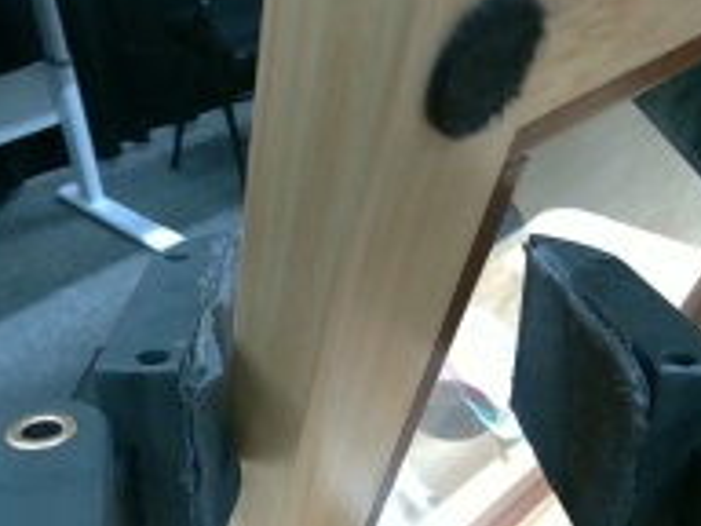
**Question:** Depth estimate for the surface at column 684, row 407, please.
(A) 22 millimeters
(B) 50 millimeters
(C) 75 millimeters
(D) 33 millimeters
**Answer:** C

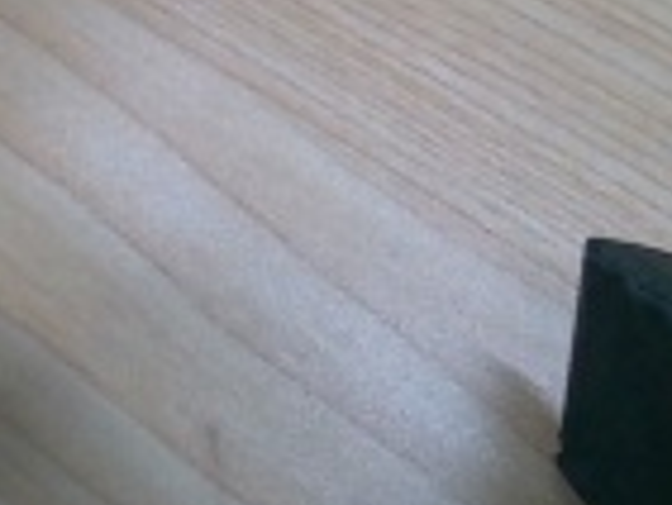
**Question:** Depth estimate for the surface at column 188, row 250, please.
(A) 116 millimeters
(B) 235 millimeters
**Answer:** A

